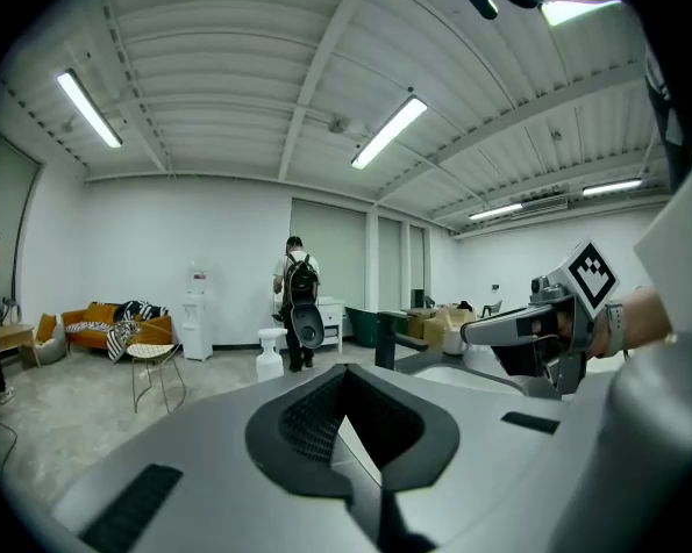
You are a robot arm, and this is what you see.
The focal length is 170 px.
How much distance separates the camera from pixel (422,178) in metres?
2.68 m
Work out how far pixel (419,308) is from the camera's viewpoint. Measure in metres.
3.76 m
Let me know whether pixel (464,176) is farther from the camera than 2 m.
Yep
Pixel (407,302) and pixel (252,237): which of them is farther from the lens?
Pixel (407,302)
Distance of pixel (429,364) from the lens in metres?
0.52 m
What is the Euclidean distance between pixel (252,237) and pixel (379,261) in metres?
2.47 m
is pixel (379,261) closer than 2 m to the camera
Nope
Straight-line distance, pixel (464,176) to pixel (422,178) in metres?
0.74 m
